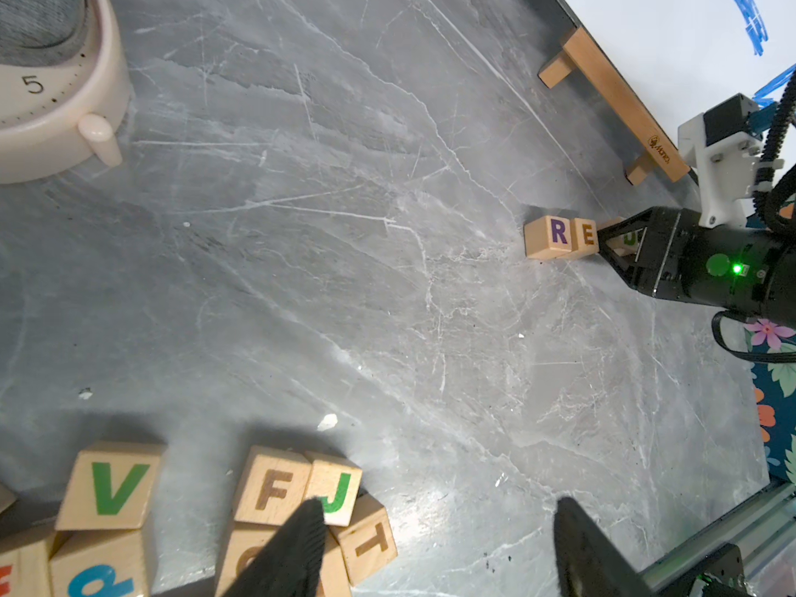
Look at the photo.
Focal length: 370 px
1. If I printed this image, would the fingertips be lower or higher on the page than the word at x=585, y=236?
lower
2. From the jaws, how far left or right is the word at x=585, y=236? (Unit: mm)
right: 131 millimetres
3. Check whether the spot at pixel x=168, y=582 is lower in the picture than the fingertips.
yes
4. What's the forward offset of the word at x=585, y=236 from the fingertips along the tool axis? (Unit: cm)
around 27.4 centimetres
